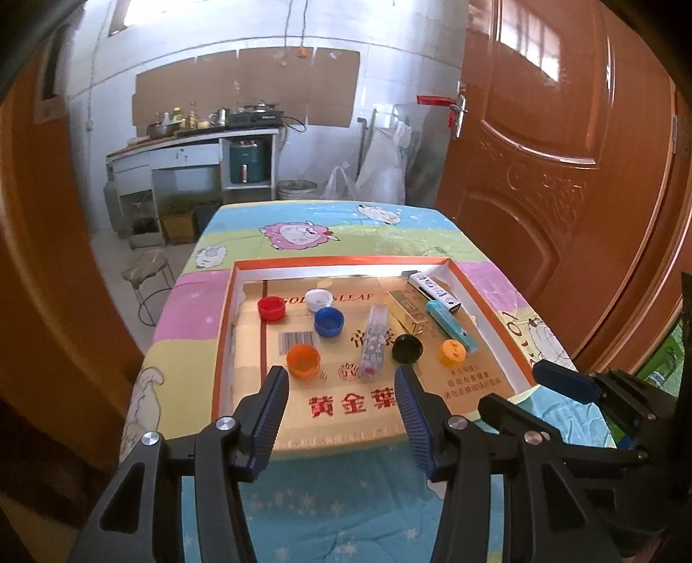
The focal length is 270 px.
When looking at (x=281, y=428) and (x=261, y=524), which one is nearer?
(x=261, y=524)

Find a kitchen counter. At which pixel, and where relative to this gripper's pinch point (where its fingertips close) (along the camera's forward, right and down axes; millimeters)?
[195,147], offset (1039, -859, -931)

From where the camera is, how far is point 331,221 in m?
0.492

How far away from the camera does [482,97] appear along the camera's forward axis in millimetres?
609

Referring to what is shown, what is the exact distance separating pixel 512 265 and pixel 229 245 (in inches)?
28.81

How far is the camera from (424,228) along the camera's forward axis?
0.526 meters

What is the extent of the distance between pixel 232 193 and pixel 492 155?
4.893 feet

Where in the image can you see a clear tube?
[373,347]

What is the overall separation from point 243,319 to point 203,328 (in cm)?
4.7

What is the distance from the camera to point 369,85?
1.486 metres

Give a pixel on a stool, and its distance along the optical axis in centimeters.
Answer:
[147, 269], 92.2 centimeters

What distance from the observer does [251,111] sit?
1177 mm

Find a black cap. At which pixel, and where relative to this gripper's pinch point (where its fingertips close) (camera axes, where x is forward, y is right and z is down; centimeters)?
[407,349], offset (12.0, 6.2, 1.0)

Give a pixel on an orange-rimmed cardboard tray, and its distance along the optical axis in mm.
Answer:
(225,329), 234 mm

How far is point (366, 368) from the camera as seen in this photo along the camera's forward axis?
0.742 ft

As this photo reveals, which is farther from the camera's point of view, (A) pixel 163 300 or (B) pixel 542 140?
(A) pixel 163 300

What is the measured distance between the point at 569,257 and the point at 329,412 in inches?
25.13

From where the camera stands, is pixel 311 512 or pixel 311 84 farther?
pixel 311 84

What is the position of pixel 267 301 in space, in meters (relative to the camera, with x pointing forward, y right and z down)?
(0.279, -0.082, -0.001)

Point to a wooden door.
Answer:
(562, 152)

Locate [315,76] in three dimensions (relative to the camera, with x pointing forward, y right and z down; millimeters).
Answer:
(1381, -201, -1618)

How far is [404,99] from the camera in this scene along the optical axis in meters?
1.585

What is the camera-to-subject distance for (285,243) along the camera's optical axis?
413 millimetres
